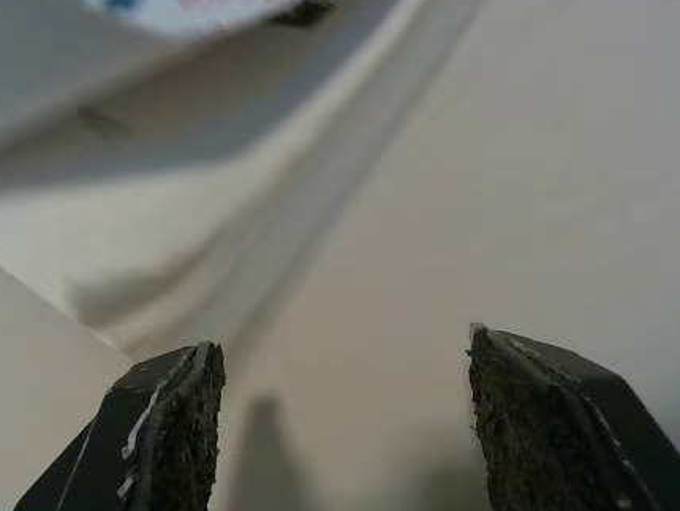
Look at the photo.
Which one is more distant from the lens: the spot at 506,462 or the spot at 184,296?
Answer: The spot at 184,296.
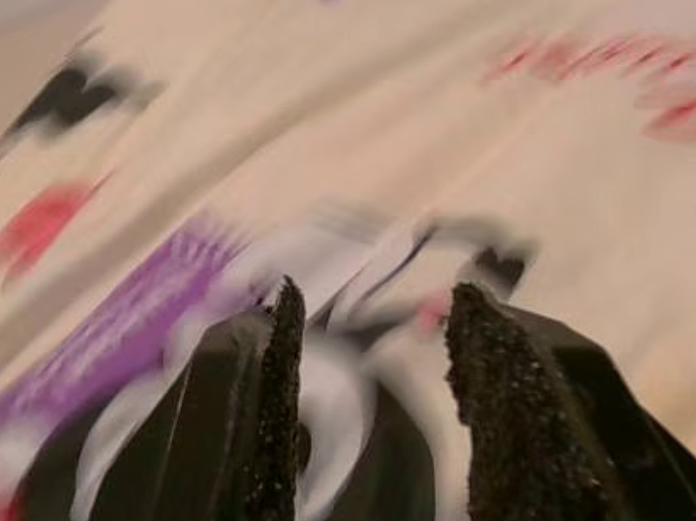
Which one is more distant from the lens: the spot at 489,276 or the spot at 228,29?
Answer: The spot at 228,29.
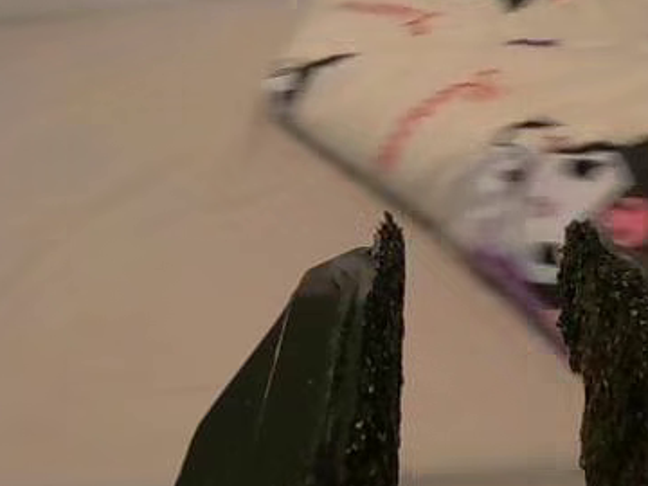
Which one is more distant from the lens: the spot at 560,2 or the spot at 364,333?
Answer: The spot at 560,2.
